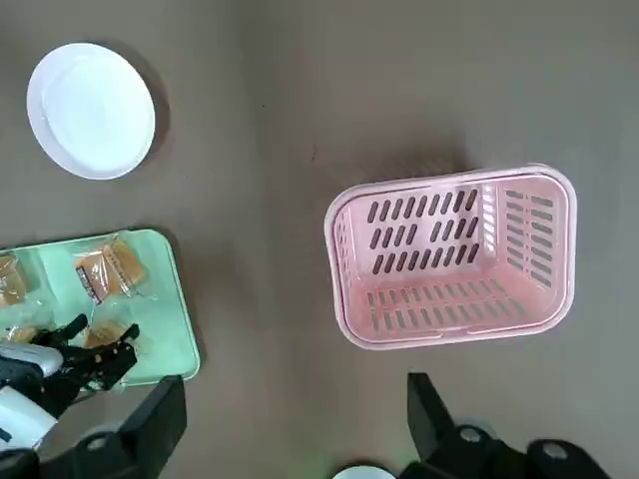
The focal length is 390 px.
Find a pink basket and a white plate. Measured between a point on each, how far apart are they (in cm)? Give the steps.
Pink basket: at (455, 258), depth: about 58.9 cm
White plate: at (90, 104), depth: about 55.5 cm
Gap in the image plane: about 58.4 cm
Depth gap = 58.9 - 55.5 = 3.4 cm
Total distance = sqrt(gap in the image plane^2 + depth gap^2) = sqrt(58.4^2 + 3.4^2) = 58.5 cm
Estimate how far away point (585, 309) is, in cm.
59.9
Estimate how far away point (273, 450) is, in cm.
69.4
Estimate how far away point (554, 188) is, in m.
0.42
